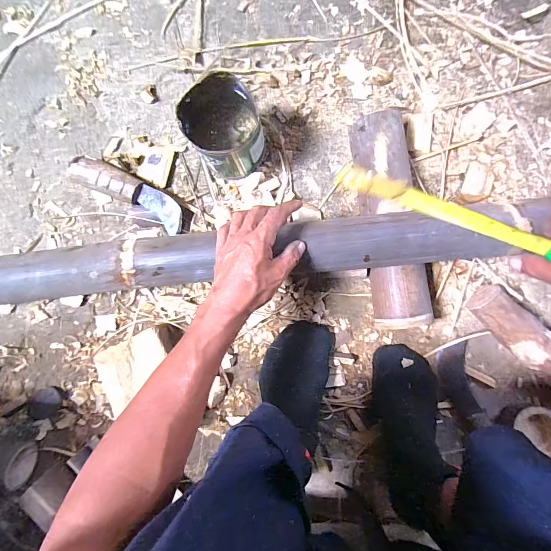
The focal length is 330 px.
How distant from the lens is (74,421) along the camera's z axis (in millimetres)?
550

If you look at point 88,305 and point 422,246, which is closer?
point 422,246

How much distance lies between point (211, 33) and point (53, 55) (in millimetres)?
255

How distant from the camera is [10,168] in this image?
0.541 meters

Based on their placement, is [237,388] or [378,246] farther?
[237,388]

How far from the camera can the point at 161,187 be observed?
1.720 ft

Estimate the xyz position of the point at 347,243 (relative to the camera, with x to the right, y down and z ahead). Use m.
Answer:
(0.093, -0.041, 0.425)

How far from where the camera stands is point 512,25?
0.497m

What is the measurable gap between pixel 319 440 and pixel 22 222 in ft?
1.965

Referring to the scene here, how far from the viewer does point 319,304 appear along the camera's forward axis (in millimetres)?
523

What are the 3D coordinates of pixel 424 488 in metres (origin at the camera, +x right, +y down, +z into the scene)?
(0.214, 0.305, 0.474)

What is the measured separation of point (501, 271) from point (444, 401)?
8.65 inches

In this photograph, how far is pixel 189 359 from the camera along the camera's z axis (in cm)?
32.8

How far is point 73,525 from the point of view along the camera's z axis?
25.1 centimetres

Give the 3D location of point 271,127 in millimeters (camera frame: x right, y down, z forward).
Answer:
(-7, -232, 518)

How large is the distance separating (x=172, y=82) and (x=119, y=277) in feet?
1.050

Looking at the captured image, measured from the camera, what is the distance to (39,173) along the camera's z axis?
21.47 inches

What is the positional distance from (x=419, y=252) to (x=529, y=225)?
129 mm

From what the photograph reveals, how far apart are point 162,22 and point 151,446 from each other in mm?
598

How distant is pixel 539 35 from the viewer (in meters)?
0.494

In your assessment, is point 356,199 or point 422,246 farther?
point 356,199
